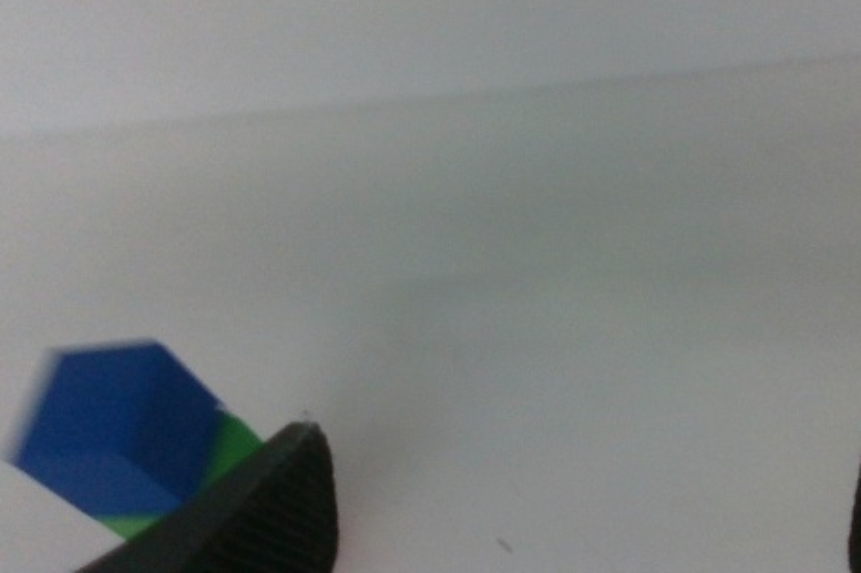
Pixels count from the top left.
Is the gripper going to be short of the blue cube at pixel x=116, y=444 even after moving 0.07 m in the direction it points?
Yes.
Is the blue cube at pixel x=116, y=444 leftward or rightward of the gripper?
Left, that's it.
